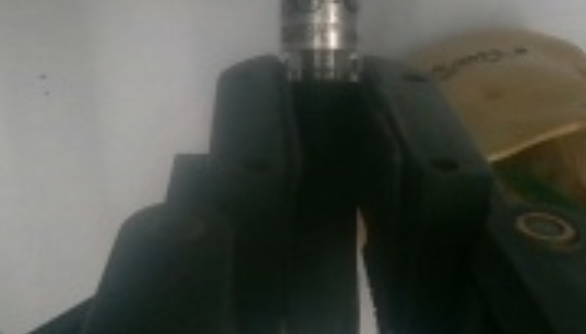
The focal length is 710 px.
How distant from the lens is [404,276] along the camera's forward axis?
0.08 meters

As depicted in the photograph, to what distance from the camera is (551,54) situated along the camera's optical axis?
183 mm

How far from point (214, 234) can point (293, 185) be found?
0.01 meters

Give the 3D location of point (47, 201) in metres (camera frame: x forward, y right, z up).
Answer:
(0.209, -0.072, -0.010)

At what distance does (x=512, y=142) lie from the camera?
0.15 m

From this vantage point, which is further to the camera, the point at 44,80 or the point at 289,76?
the point at 44,80

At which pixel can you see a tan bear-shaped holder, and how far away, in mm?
[584, 148], 151 mm

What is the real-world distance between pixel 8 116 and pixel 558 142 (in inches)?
5.68

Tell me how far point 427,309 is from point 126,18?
0.14m

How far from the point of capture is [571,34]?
224 mm

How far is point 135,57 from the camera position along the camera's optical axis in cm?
19.9

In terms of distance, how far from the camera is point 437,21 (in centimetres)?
21.4

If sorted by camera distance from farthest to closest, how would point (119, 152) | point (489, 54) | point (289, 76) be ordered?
point (119, 152) > point (489, 54) > point (289, 76)

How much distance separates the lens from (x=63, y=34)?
19.3cm

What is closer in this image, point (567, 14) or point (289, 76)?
point (289, 76)

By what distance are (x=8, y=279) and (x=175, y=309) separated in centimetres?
17.2

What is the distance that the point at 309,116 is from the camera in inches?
3.62

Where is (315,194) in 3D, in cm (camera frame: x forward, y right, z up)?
(9.3, 0.3, -0.3)
